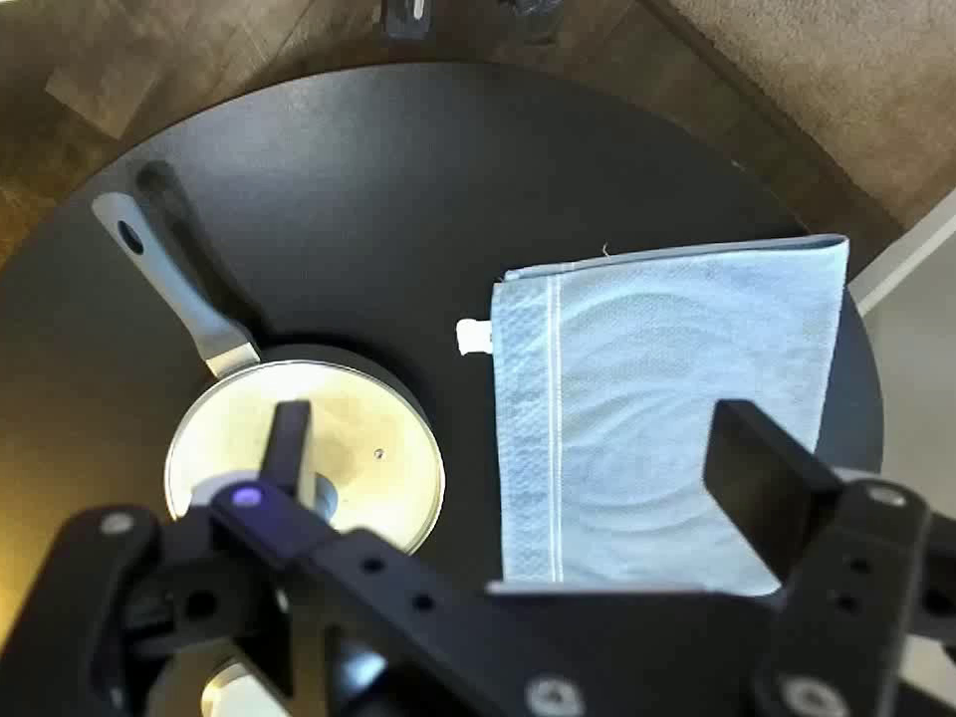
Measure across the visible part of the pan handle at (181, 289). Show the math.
Physical size ~ 19.1 cm
Endpoints: (110, 192), (240, 368)
Size in pixels = sqrt((240 - 110)**2 + (368 - 192)**2) = 219 px
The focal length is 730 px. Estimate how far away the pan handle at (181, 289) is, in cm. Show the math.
Depth = focal length * physical size / size in pixels = 730 * 19.1 / 219 = 63.7 cm
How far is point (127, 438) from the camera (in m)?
0.756
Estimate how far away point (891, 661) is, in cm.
7.6
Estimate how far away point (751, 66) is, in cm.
132.0
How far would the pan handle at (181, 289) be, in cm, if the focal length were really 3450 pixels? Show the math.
Depth = focal length * physical size / size in pixels = 3450 * 19.1 / 219 = 300.9 cm
